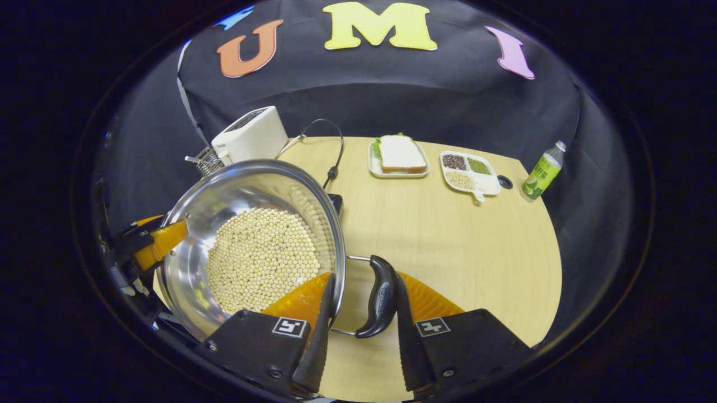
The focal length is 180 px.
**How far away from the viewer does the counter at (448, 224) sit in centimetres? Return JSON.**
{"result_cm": 33.3}

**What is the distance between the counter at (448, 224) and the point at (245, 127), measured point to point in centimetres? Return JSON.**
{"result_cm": 53.3}

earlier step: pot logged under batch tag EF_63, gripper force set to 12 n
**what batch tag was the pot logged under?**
the pot was logged under batch tag EF_63.

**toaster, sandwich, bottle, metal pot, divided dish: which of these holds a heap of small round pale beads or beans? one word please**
pot

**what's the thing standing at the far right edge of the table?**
it's a plastic bottle with a green label.

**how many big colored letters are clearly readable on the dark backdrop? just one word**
three

